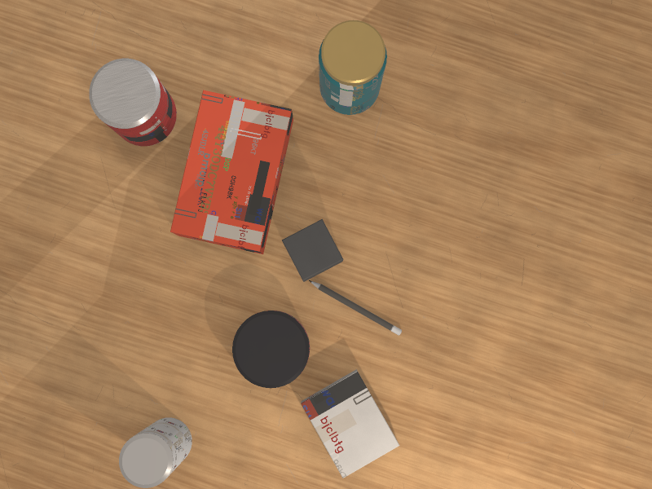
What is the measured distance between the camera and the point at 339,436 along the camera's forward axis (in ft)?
3.21

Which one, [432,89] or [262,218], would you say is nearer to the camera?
[262,218]

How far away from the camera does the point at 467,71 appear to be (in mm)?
1035

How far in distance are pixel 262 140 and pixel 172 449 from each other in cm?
33.8

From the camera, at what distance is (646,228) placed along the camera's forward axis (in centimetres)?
102.2

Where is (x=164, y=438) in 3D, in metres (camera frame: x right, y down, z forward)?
(-0.160, 0.192, 0.881)

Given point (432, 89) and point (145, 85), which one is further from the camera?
point (432, 89)

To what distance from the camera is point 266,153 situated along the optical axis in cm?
97.0

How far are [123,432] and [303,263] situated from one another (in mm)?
282

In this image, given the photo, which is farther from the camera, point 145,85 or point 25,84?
point 25,84

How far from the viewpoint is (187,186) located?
96.7 cm

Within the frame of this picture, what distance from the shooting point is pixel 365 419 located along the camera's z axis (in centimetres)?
98.0

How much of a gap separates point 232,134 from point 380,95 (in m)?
0.18

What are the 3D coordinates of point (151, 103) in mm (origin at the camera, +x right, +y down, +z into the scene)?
(-179, -146, 920)

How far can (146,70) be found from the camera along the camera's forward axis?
92.3 cm

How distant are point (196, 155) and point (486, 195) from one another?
0.33 metres

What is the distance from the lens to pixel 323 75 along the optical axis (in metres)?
0.91
